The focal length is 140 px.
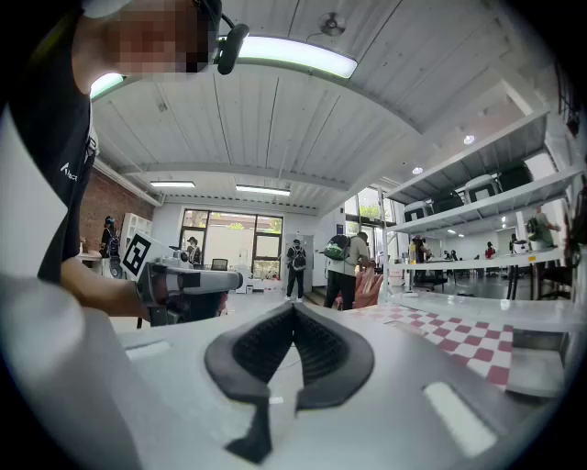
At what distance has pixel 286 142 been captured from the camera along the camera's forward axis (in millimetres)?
2051

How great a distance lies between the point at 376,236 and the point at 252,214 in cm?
548.9

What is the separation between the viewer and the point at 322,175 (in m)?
2.967

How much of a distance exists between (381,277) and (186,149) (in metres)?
4.183

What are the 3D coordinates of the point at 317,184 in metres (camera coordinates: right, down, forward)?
(0.518, -1.133, 2.994)

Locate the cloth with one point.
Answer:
(448, 332)

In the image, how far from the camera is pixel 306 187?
11.735 feet

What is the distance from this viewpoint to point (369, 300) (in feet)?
6.242

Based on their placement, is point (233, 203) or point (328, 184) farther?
point (233, 203)

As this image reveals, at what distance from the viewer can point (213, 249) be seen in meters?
4.141

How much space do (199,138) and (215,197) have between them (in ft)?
8.834

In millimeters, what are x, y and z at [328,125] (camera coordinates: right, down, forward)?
(490, -1574, 1662)

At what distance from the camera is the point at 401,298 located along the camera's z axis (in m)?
1.196

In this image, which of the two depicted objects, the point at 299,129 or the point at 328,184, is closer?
the point at 299,129

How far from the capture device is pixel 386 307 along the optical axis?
2.381 feet

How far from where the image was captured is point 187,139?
5.632 feet

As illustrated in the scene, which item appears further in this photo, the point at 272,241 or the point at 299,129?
the point at 272,241

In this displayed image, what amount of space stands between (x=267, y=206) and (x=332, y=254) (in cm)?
335.4
